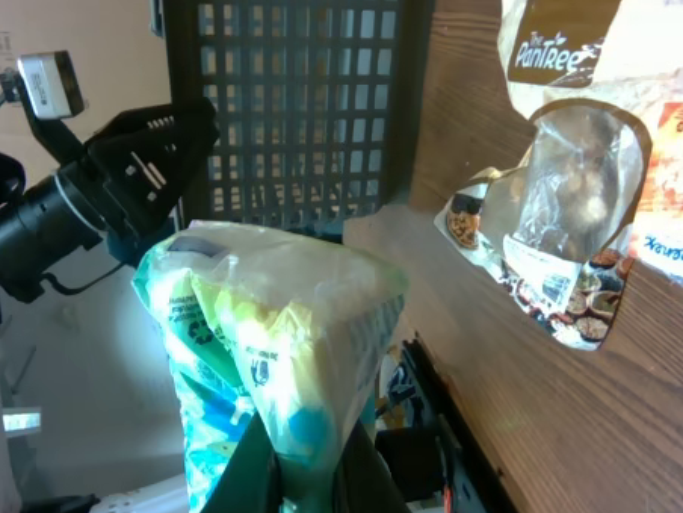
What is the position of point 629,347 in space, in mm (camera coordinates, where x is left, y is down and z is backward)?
(-166, 52, -288)

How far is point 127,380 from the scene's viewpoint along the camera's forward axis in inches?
137.99

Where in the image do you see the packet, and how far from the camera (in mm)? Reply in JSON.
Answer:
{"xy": [274, 351], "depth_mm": 74}

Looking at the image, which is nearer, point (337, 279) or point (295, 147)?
point (337, 279)

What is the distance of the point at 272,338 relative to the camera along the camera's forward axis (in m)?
0.075

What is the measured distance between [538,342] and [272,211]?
315mm

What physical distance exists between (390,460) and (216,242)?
0.418 metres

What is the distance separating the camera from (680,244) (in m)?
0.221

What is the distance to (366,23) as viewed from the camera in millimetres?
498

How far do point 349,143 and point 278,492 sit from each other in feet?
1.656

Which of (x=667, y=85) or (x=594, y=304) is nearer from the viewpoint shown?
(x=667, y=85)

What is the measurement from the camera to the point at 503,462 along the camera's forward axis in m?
0.422

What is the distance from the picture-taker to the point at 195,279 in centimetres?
9.1

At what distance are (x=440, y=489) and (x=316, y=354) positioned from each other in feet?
1.552

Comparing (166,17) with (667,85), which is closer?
(667,85)

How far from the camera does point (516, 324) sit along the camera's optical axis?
0.399m

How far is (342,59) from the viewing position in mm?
506

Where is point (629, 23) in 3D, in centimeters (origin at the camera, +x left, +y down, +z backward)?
(-13.0, -10.6, -22.6)
